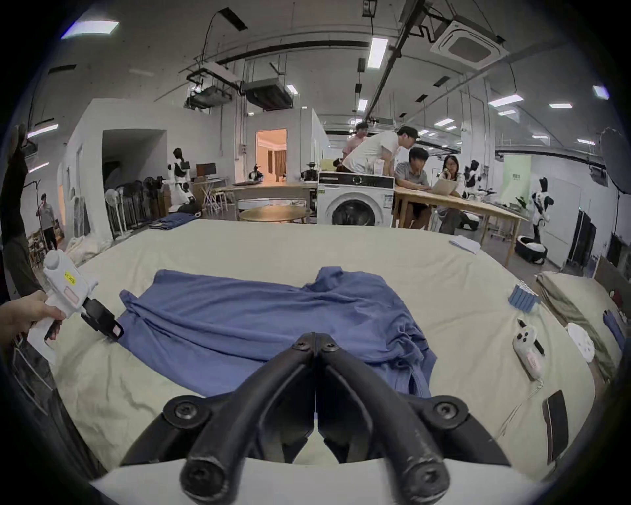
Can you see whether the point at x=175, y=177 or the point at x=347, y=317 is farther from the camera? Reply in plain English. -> The point at x=175, y=177, it's more distant.
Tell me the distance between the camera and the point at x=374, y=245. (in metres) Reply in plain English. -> Around 0.704 m.
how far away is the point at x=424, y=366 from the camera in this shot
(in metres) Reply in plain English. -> It's roughly 0.218 m from the lens.
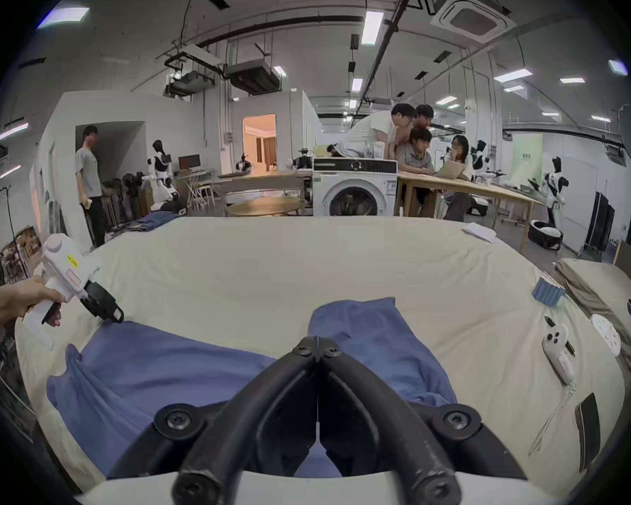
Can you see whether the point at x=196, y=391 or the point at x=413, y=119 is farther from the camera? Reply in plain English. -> The point at x=413, y=119, it's more distant.
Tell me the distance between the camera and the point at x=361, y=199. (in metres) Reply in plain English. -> Around 1.350 m.
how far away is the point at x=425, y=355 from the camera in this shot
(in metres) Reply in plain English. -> It's roughly 0.230 m from the lens.
